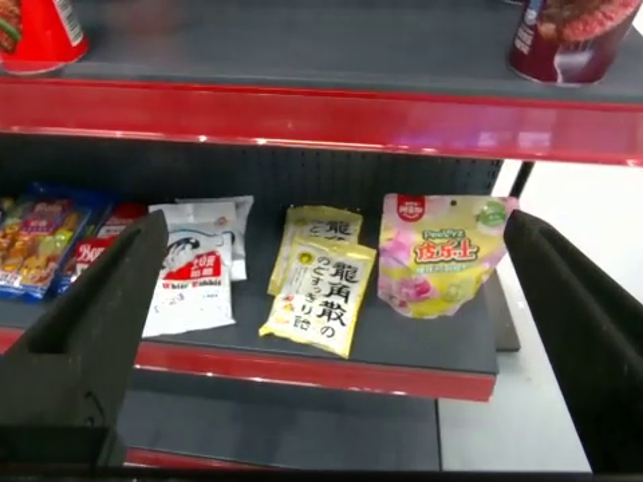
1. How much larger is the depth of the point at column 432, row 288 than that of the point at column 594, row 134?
Approximately 12.8 inches
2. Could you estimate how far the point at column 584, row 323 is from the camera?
Approximately 3.6 inches
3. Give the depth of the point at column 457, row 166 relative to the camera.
Approximately 29.1 inches
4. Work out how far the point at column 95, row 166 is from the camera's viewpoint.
Approximately 30.9 inches
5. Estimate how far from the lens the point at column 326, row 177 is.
Approximately 30.4 inches
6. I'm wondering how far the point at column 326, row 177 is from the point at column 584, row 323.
Approximately 27.3 inches
